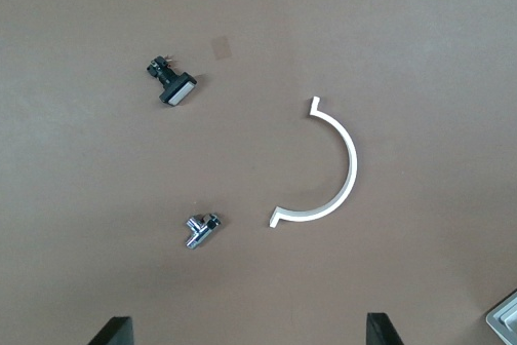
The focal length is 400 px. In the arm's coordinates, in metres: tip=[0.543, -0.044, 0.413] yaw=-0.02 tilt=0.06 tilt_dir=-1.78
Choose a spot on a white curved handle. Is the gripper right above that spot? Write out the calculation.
White curved handle: pixel (300, 216)
Going straight down, the gripper lands at: (273, 173)
Offset right in the image: about 0.037 m
Offset up in the image: about -0.059 m
Image right, in the arm's axes = (cos(yaw), sin(yaw)) = (cos(-0.02), sin(-0.02)) = (1.000, -0.020)
Image up, in the arm's axes = (-sin(yaw), cos(yaw)) = (0.020, 1.000)
Move = offset right * image right + offset up * image up = 0.037 * (1.000, -0.020) + (-0.059) * (0.020, 1.000) = (0.036, -0.060) m
Target = tip + move = (0.543, -0.044) + (0.036, -0.060) = (0.579, -0.104) m
Distance to move = sqrt(0.036^2 + (-0.060)^2) = 0.070 m
Lined up (within 0.02 m)? 0.070 >= 0.02, so no
